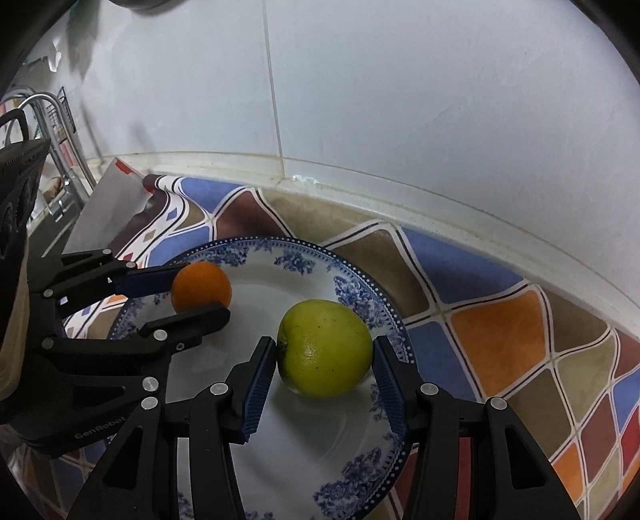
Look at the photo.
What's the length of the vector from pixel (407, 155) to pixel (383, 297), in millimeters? 91
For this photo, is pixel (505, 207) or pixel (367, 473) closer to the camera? pixel (367, 473)
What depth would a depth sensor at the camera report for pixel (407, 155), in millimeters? 133
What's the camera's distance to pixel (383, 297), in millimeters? 152
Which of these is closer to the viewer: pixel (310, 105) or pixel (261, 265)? pixel (310, 105)
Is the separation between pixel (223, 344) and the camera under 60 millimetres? No
